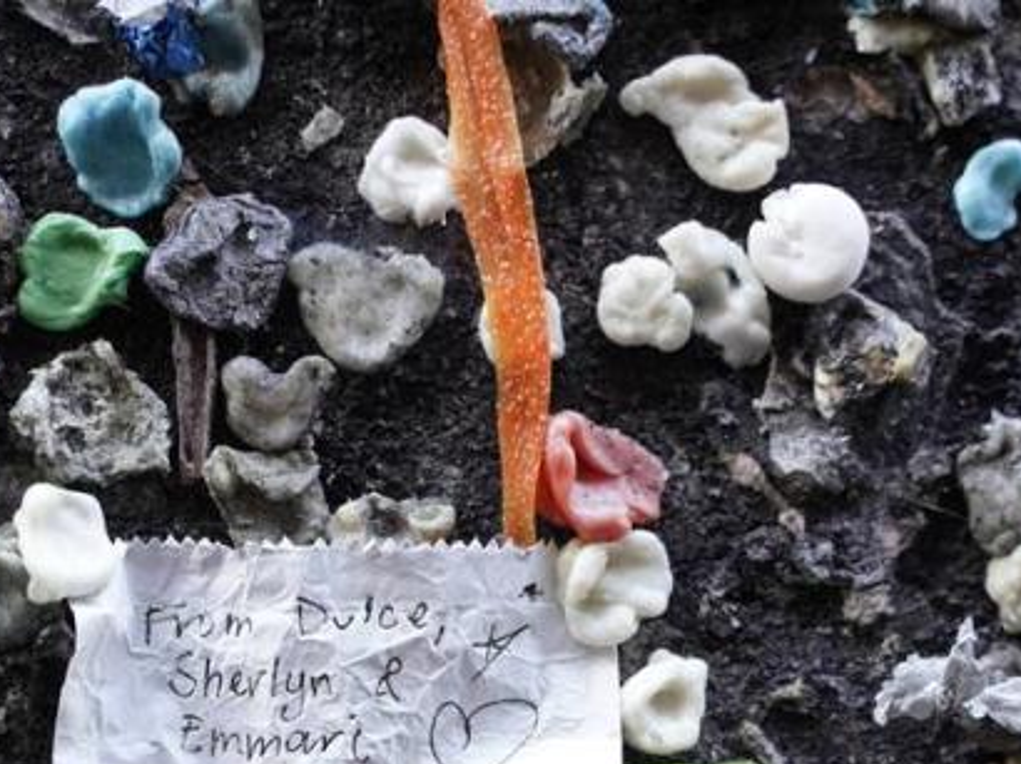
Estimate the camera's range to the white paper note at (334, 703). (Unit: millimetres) 548
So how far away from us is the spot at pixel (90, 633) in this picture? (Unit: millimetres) 540
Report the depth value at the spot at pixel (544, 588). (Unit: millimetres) 551
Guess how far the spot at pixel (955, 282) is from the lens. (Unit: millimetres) 566
